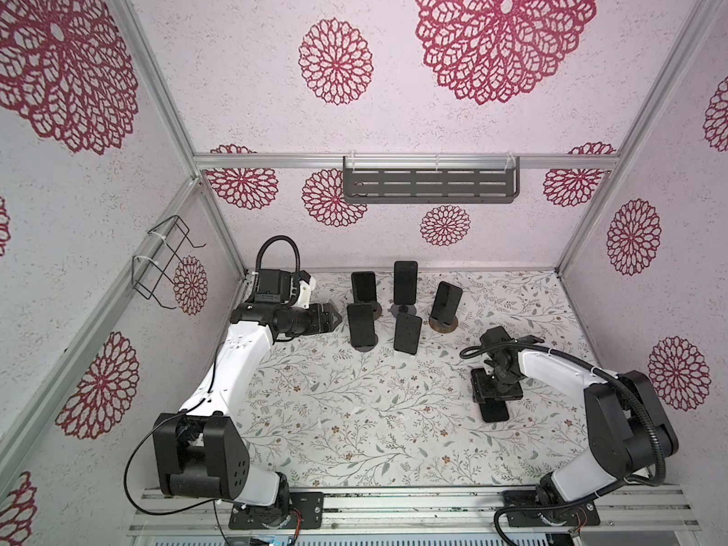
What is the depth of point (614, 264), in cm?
101.8
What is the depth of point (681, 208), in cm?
78.2
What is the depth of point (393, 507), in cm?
76.9
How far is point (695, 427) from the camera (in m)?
0.749
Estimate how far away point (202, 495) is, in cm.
44.0
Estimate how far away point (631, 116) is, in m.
0.873
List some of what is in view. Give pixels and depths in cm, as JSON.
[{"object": "grey round stand", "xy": [408, 309], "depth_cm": 112.1}, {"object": "black phone", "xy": [406, 276], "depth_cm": 102.1}]
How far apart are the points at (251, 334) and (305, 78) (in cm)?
64.2
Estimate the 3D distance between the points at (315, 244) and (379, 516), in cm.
84.5
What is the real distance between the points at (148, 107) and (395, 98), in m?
0.585
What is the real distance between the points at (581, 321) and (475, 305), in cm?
37.2
